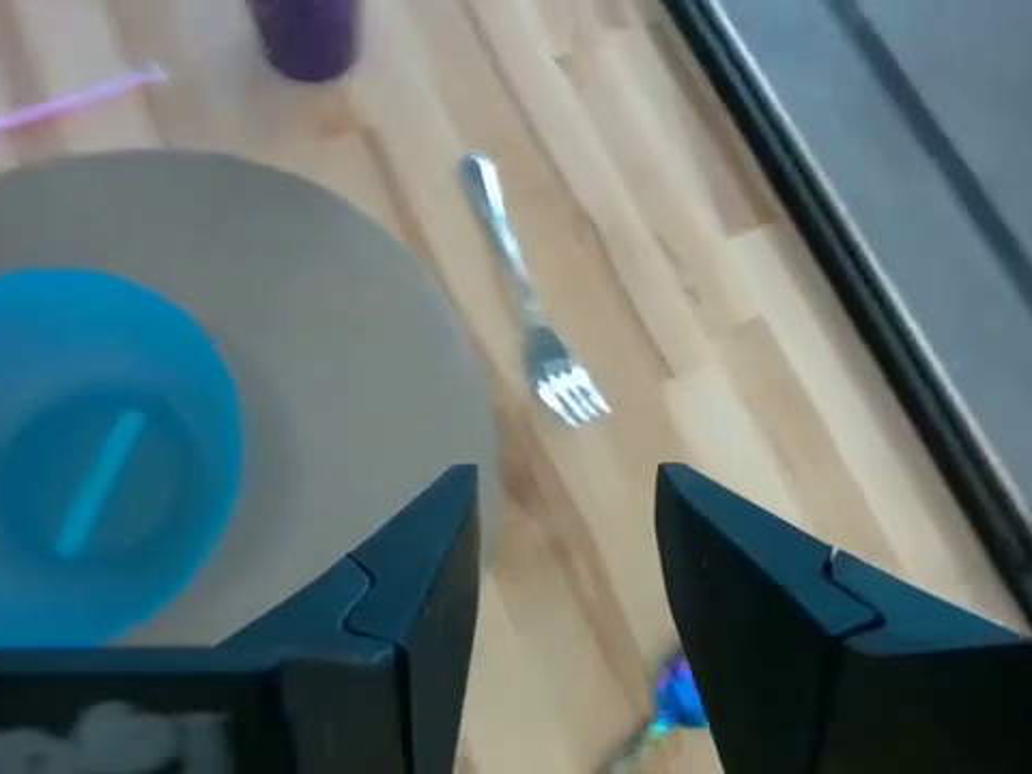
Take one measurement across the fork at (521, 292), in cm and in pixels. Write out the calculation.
Actual size ≈ 17.9 cm
Edge pixels: (461, 163), (582, 422)
Size in pixels = √((582 - 461)² + (422 - 163)²) = 286 px
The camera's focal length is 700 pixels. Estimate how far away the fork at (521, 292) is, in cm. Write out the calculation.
Depth = focal length · actual size / size in pixels = 700 · 17.9 / 286 = 43.8 cm
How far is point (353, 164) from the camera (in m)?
0.429
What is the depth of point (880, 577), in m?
0.069
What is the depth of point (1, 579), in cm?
32.3
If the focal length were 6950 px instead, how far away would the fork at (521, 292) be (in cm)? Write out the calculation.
Depth = focal length · actual size / size in pixels = 6950 · 17.9 / 286 = 435.0 cm
